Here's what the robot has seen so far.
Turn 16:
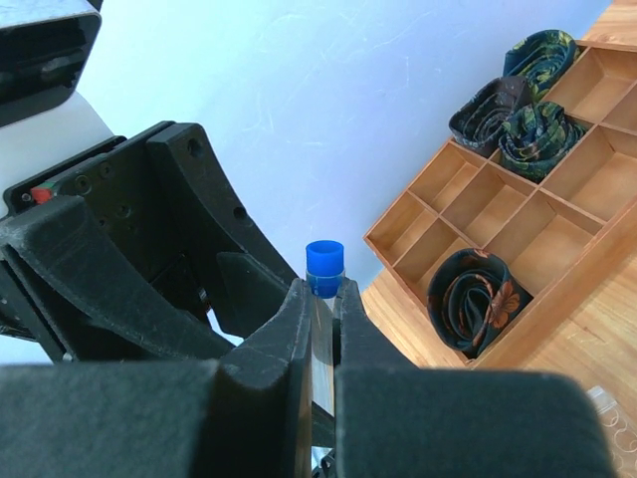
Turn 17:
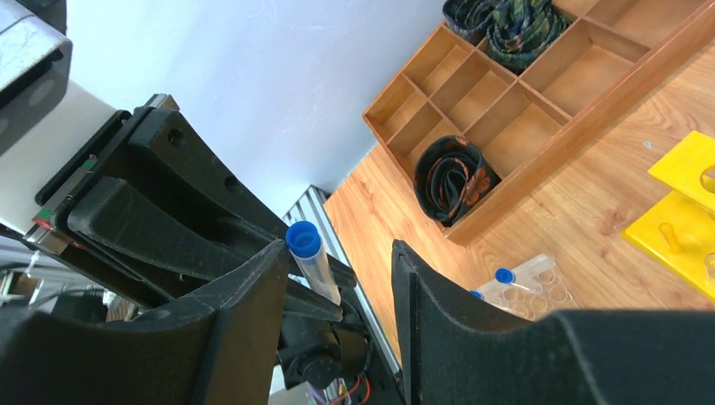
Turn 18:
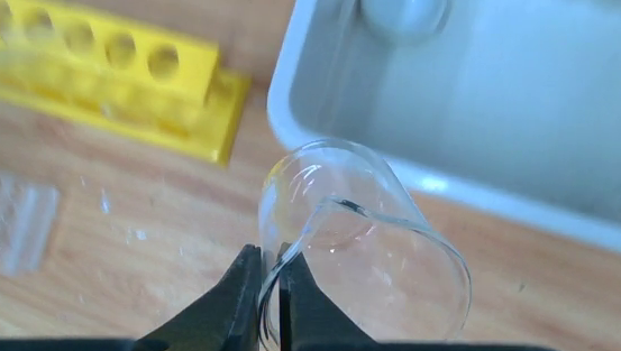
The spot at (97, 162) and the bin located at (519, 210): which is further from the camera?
The spot at (97, 162).
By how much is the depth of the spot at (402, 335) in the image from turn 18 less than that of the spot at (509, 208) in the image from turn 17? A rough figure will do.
170 millimeters.
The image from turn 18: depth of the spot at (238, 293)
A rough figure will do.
100 millimeters.
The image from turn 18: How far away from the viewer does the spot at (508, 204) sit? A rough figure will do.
251 millimeters.
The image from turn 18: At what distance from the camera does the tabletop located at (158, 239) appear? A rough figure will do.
410 millimeters.
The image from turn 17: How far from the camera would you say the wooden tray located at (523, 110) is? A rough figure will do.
433 millimeters.
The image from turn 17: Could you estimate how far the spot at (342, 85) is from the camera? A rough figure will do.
563 millimeters.
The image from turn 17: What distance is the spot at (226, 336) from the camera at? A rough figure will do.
76 millimeters.
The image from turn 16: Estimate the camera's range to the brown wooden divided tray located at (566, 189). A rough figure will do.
421 millimeters.
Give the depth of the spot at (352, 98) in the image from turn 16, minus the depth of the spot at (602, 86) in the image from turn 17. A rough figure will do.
152 millimeters.
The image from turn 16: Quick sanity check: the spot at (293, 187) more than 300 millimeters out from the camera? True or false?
True.
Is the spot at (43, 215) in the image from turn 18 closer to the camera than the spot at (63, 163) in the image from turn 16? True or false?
False.
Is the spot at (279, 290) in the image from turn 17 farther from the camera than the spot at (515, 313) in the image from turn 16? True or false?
False.
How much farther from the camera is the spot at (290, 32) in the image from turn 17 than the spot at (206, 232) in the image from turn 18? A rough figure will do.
77 millimeters.
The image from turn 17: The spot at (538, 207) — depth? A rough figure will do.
391 millimeters.
